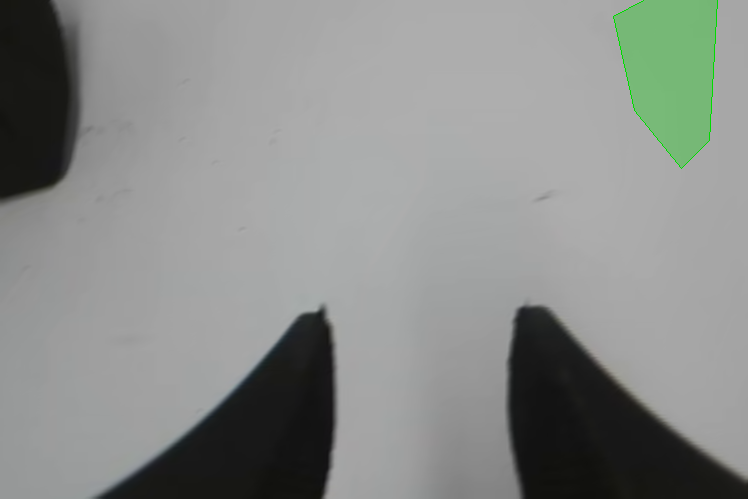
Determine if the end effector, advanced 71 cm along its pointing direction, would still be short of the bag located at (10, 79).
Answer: No
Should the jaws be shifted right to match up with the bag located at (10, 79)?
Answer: No
